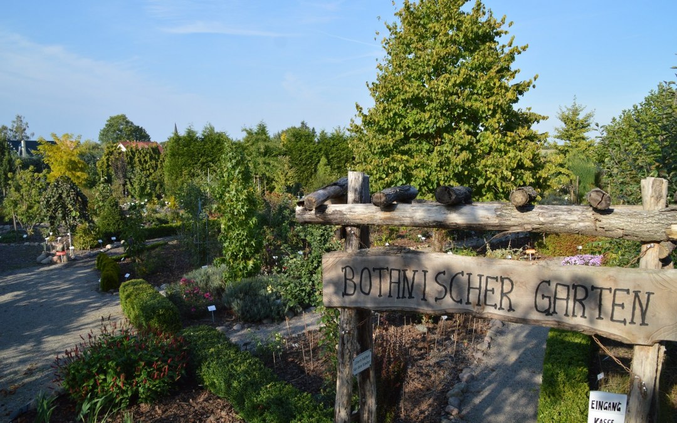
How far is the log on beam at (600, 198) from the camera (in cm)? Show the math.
Endpoints: (586, 199), (611, 199)
Physical size ≈ 14.7 cm
Size in the image = 611 - 586 = 25 px
Focal length ≈ 460 px
Distance = focal length * physical size / size in the image = 460 * 14.7 / 25 = 270.5 cm
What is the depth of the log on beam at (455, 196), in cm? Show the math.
Endpoints: (434, 195), (472, 196)
Physical size ≈ 25.3 cm
Size in the image = sqrt((472 - 434)^2 + (196 - 195)^2) = 38 px
Distance = focal length * physical size / size in the image = 460 * 25.3 / 38 = 306.3 cm
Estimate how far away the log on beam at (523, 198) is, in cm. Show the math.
Endpoints: (509, 195), (537, 195)
Physical size ≈ 17.5 cm
Size in the image = 537 - 509 = 28 px
Distance = focal length * physical size / size in the image = 460 * 17.5 / 28 = 287.5 cm
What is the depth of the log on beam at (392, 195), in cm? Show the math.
Endpoints: (371, 200), (418, 191)
Physical size ≈ 35.2 cm
Size in the image = sqrt((418 - 371)^2 + (200 - 191)^2) = 48 px
Distance = focal length * physical size / size in the image = 460 * 35.2 / 48 = 337.3 cm
